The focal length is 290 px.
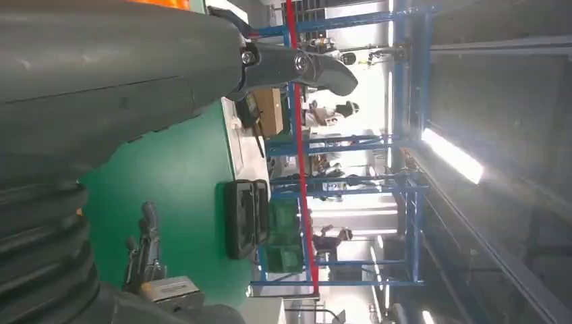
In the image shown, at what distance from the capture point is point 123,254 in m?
0.455
